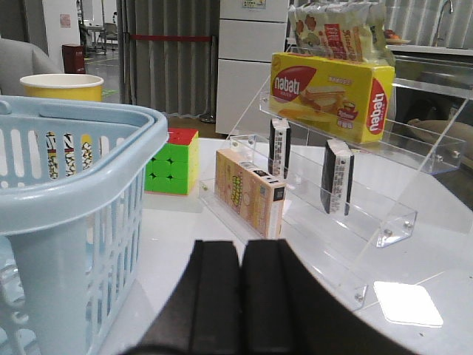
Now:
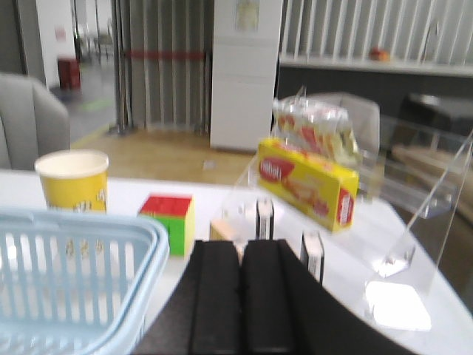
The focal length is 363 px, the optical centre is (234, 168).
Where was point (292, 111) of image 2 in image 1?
[313, 9]
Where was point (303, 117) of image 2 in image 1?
[326, 11]
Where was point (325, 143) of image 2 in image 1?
[353, 39]
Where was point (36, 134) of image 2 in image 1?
hidden
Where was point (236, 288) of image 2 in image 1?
on the gripper
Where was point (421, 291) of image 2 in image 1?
[457, 226]
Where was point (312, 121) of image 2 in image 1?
[338, 11]
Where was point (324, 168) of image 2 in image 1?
[352, 63]
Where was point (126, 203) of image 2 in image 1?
hidden
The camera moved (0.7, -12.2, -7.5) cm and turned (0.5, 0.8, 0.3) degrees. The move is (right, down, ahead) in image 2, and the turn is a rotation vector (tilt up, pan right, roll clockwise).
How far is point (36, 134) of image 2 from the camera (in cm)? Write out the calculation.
Same point in image 1: hidden, so can't triangulate
Depth by eye ≈ 171.0 cm
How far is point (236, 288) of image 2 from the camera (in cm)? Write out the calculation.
Same point in image 1: it moves with the camera, so can't triangulate
Depth by eye ≈ 9.0 cm
